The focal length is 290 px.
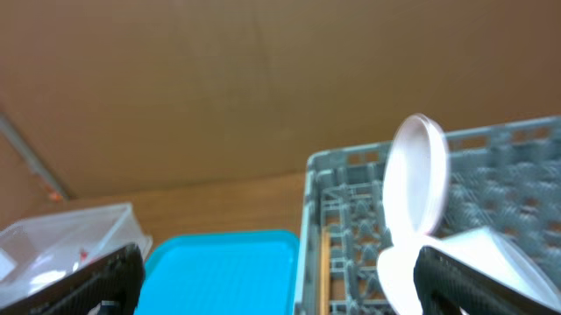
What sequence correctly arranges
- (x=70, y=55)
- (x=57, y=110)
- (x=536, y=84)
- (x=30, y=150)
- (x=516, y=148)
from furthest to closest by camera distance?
(x=30, y=150) > (x=57, y=110) > (x=70, y=55) > (x=536, y=84) > (x=516, y=148)

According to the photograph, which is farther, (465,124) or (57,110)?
(57,110)

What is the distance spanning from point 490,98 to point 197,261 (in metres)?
0.645

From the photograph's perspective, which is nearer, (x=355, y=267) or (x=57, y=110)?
(x=355, y=267)

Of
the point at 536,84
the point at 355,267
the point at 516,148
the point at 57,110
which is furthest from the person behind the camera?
the point at 57,110

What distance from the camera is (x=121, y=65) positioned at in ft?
2.155

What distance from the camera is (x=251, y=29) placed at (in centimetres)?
56.6

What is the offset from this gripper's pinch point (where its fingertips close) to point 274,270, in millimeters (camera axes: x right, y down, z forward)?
(-5, 153, 369)

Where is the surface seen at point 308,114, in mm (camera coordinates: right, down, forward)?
(69, -94, 633)

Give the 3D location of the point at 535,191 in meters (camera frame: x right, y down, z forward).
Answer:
(0.393, 0.054, 0.430)

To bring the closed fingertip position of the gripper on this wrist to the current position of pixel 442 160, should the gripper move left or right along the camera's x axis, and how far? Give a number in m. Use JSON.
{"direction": "right", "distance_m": 0.178}

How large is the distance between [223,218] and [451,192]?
44.7cm

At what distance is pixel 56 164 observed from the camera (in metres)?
0.864

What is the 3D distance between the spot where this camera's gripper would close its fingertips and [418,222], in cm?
34.2

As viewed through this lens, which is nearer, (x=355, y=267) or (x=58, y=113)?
(x=355, y=267)

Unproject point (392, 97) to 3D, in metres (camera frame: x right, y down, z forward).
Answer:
(0.235, -0.121, 0.583)

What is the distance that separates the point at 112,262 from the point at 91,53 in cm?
74.8

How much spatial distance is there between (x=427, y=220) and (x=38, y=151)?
1.045 meters

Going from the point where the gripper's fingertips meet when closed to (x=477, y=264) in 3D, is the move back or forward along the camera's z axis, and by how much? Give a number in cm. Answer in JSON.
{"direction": "forward", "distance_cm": 17.0}

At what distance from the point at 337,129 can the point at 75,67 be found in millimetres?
643

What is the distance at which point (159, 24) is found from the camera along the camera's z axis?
0.593m

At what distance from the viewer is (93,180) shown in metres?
0.870

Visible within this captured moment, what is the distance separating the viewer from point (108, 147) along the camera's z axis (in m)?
0.790

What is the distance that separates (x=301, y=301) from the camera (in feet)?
0.976

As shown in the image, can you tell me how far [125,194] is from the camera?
0.855 meters

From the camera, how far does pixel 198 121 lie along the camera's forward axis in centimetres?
69.3

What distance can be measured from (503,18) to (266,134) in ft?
1.625
